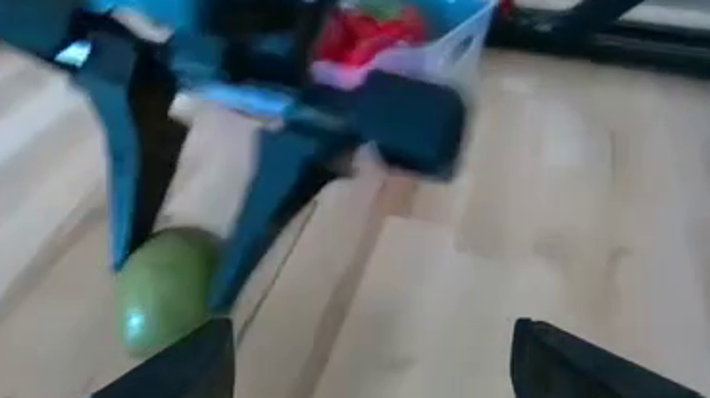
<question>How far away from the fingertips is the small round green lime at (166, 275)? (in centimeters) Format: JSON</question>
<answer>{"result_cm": 15}</answer>
